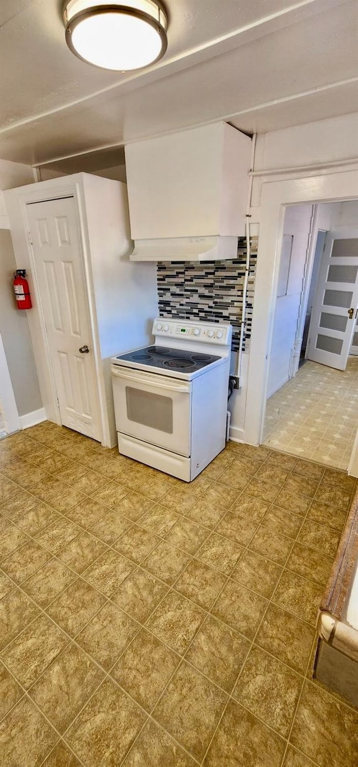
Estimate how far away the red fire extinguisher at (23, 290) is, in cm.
264.8
